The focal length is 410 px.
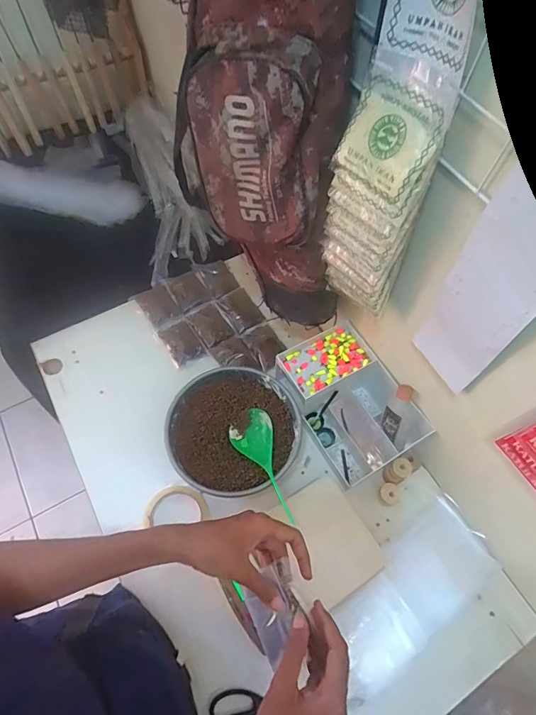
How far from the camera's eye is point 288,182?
1.561 ft

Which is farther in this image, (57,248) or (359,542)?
(57,248)

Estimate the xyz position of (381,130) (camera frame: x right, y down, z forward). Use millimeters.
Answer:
(108, -216, 394)

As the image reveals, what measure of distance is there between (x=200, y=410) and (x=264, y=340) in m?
0.199

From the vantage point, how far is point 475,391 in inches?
19.81

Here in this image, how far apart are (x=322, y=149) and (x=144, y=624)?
0.589m

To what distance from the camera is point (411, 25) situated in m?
0.344

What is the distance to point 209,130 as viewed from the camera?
1.514 feet

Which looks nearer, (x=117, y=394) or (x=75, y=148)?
(x=117, y=394)

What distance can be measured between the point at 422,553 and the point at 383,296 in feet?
1.284

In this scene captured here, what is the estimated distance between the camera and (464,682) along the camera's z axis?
56.3 centimetres

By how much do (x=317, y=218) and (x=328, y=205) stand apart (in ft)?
0.074

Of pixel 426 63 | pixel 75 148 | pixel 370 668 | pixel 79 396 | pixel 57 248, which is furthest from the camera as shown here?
pixel 75 148

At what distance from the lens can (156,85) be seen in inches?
42.71

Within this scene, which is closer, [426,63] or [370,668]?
[426,63]

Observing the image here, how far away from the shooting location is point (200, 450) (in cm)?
62.7

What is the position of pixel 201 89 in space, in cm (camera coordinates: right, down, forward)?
(-7.0, -27.8, 42.9)

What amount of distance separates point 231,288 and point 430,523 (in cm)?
55.0

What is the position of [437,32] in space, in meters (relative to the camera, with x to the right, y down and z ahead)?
(0.139, -0.266, 0.339)

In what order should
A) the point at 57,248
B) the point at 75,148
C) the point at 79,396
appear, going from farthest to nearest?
1. the point at 75,148
2. the point at 57,248
3. the point at 79,396

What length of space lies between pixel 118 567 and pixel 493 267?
1.464 feet

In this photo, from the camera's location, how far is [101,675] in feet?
1.188

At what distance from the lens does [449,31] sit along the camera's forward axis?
333 millimetres
